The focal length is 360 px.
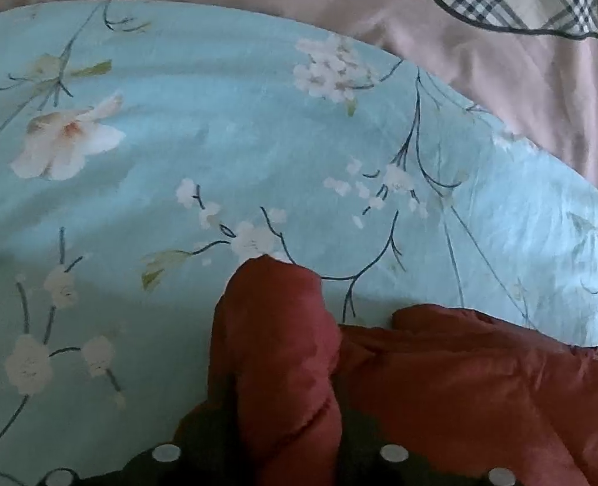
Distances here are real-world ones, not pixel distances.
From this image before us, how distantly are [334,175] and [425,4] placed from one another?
0.17m

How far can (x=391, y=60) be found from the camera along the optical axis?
268 mm

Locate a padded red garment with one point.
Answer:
(473, 394)

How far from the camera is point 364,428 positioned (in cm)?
8.4

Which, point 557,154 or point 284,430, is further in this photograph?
point 557,154

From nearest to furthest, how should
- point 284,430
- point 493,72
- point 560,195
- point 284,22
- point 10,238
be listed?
point 284,430 → point 10,238 → point 284,22 → point 493,72 → point 560,195

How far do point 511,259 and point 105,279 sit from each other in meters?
0.30

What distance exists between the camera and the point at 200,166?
20.6cm

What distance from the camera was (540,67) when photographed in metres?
0.26

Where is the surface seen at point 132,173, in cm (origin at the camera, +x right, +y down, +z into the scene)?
(-9.4, -4.2, 18.9)

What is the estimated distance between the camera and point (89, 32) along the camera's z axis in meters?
0.21

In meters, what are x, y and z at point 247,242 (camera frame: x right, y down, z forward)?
(-0.029, 0.000, 0.203)

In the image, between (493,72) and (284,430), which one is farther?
(493,72)

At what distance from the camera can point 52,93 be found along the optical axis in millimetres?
185

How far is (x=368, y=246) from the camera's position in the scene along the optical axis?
23.0 centimetres

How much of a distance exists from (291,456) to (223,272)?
0.13 m

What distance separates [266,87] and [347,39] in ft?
0.30

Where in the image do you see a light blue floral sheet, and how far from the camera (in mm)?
(179, 141), 204 mm

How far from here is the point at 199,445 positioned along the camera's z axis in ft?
0.24
